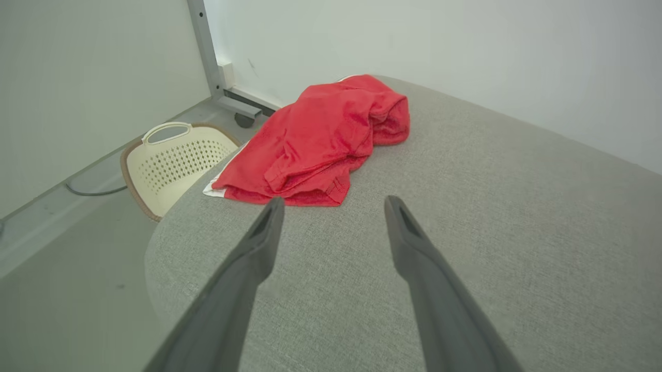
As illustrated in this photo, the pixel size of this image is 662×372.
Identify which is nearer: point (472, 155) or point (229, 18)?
point (472, 155)

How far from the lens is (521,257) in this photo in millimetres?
218

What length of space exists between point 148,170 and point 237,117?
13.67 inches

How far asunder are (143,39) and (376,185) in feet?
2.365

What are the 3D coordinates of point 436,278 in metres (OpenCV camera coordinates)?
(0.029, 0.023, 0.068)

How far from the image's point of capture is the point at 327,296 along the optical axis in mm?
200

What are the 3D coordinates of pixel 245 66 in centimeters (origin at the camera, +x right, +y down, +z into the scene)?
(-28.3, -43.4, 81.9)

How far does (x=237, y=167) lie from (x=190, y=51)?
0.667 metres

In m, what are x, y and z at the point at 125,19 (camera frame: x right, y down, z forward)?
(-0.476, -0.412, 0.546)

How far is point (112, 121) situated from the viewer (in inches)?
24.01

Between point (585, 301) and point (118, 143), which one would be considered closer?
point (585, 301)

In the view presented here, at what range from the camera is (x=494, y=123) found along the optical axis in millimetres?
374

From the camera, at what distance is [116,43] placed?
1.803 feet

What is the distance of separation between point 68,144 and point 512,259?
85.4 centimetres

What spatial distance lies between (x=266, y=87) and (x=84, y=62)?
0.462 meters

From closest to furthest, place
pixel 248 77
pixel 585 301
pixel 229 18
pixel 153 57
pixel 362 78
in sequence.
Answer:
1. pixel 585 301
2. pixel 362 78
3. pixel 153 57
4. pixel 229 18
5. pixel 248 77

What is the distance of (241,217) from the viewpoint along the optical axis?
0.243m

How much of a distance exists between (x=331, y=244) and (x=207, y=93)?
830 millimetres

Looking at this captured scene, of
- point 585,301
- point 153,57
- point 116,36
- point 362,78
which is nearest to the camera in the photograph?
point 585,301

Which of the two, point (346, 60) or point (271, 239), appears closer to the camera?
point (271, 239)

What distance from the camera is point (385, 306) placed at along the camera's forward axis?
0.196m

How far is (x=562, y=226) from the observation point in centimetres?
24.1

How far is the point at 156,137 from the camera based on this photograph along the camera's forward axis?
1.998 feet
